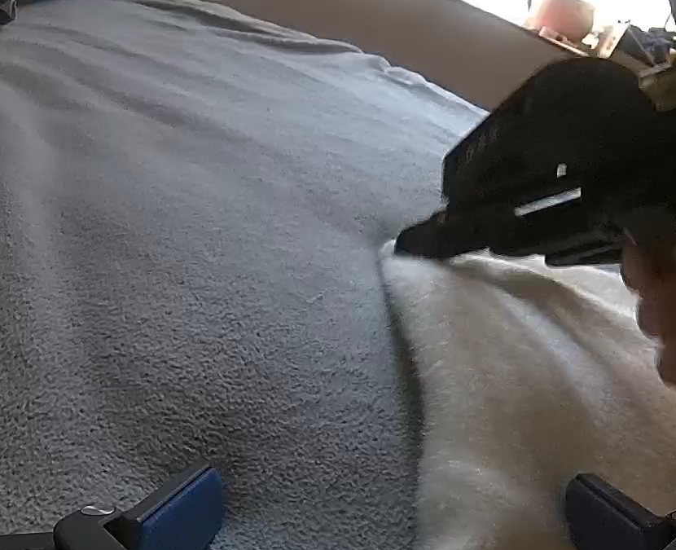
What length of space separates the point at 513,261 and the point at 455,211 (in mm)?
76

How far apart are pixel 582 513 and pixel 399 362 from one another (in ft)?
0.334

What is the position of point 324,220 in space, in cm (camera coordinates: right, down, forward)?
(-0.7, -2.7, 30.2)

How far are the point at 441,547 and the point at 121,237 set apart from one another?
0.166 metres

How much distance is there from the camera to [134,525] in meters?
0.099

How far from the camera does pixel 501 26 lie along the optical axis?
1.399 m

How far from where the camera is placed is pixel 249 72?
0.530 meters

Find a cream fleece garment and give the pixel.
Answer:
[555, 391]

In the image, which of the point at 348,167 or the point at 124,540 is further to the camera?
the point at 348,167

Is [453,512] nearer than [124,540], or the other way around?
[124,540]

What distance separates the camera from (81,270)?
20.3cm

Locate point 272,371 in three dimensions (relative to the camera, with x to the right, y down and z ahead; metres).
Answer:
(-0.021, 0.030, 0.191)

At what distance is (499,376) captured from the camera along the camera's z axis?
195 millimetres

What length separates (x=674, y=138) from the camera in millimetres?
163

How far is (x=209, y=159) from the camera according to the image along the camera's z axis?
1.078ft

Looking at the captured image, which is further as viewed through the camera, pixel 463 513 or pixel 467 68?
pixel 467 68

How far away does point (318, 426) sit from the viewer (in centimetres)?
17.5

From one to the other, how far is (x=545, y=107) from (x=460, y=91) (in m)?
1.377
